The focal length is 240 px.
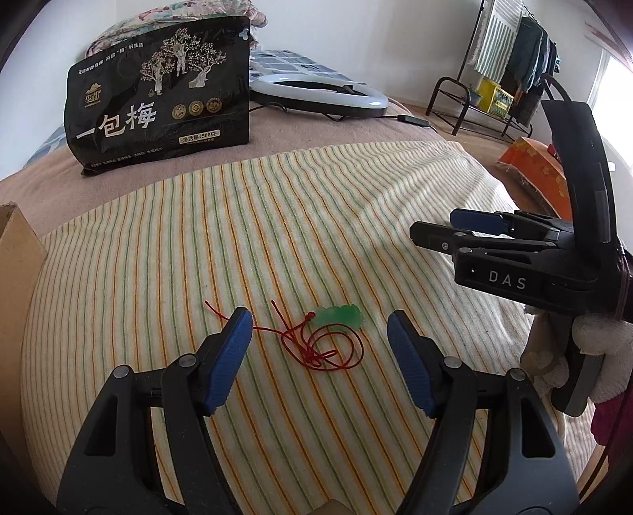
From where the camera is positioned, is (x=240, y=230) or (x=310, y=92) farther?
(x=310, y=92)

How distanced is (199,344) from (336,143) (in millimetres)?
258

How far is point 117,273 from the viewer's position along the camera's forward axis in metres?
0.129

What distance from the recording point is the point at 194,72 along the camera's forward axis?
7.08 inches

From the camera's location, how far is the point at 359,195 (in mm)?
209

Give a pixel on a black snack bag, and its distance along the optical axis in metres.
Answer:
[158,102], 0.184 metres

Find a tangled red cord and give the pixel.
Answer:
(315,357)

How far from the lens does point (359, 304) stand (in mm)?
147

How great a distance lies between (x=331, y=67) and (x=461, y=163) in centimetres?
148.0

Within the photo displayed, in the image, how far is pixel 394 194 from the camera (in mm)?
219

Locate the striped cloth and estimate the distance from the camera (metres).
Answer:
(238, 221), 0.173 metres

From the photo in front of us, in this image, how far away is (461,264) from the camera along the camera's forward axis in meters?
0.112

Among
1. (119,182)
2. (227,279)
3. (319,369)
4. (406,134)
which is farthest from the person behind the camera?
(406,134)

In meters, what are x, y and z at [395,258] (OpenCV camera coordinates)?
(0.057, 0.007, 0.173)

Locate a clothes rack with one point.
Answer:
[506,67]

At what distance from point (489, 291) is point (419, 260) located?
0.076 m

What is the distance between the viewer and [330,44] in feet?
3.766

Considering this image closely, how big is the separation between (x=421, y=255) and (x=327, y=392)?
0.123 meters

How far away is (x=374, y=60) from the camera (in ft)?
4.295

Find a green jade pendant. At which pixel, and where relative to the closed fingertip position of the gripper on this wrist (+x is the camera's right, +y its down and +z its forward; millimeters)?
(340, 315), offset (14, 4, 9)

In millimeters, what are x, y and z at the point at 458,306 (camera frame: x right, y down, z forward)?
(104, 42, 155)

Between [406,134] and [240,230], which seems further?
[406,134]
